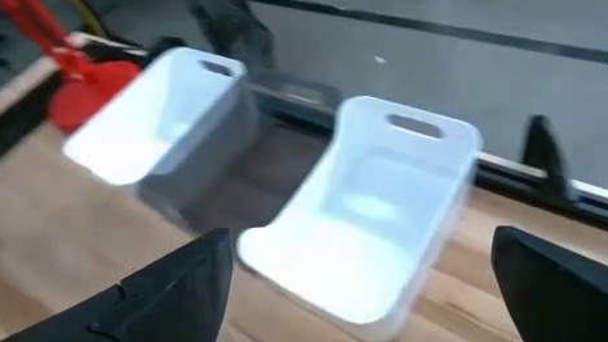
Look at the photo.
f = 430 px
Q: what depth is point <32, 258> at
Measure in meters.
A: about 0.520 meters
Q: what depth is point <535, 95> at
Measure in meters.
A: about 1.570 meters
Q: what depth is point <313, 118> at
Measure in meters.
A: about 0.490 meters
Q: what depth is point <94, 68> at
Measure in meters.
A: about 0.666 meters
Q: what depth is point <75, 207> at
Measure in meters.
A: about 0.555 meters
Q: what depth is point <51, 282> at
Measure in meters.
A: about 0.488 meters
